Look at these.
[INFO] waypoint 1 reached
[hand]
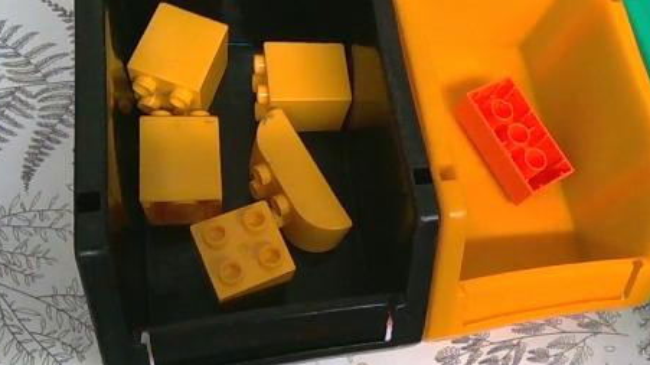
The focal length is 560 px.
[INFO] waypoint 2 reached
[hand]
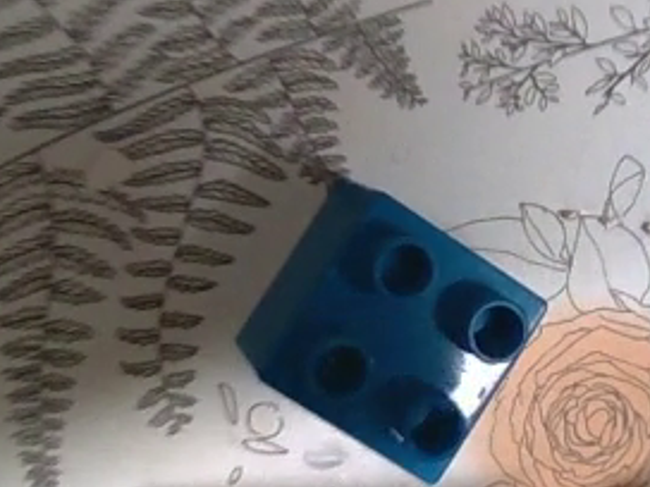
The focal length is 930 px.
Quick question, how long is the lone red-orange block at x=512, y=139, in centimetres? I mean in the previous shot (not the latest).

About 6.3 cm.

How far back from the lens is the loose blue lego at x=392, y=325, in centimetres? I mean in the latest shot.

About 12.9 cm.

